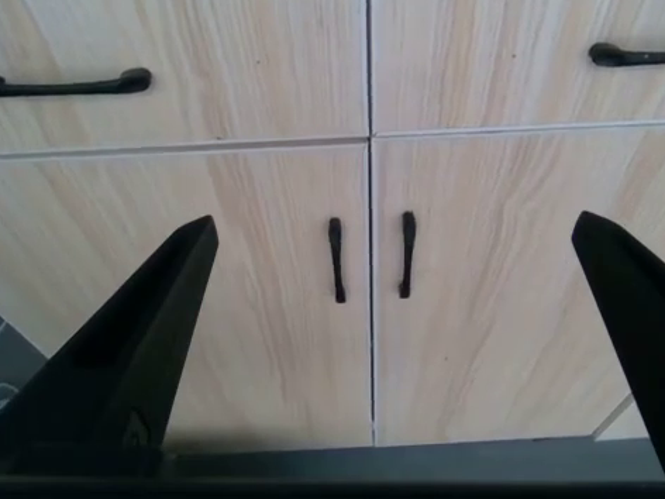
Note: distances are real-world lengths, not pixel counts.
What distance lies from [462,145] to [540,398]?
1.855 ft

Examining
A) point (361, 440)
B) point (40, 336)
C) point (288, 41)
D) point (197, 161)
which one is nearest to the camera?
point (288, 41)

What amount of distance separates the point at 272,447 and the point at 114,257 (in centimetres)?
60.4

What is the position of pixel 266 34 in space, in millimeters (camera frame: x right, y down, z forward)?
(-45, -152, 328)

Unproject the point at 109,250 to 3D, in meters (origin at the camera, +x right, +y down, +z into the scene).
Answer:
(-0.227, 0.001, 0.487)

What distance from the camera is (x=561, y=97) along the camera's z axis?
0.374m

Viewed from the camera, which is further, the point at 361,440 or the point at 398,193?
the point at 361,440

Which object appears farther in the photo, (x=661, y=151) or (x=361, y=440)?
(x=361, y=440)

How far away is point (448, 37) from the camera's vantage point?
1.096 ft

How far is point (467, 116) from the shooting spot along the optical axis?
382mm

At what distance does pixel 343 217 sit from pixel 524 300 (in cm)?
27.5

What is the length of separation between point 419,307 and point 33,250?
42.7 centimetres

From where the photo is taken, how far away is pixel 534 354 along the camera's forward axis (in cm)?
66.1

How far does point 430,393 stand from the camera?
2.456ft

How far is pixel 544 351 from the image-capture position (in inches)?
25.95

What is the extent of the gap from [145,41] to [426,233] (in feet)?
0.986

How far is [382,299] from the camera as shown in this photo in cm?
55.8

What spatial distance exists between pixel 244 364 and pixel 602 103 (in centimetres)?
54.5

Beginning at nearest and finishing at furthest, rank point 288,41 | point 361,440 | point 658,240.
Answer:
point 288,41
point 658,240
point 361,440

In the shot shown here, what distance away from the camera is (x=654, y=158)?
16.69 inches

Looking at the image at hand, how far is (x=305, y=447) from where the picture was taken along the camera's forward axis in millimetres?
947

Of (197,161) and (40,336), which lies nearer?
(197,161)

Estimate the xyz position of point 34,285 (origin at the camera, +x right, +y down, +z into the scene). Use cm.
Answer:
(-33.0, 4.0, 53.6)
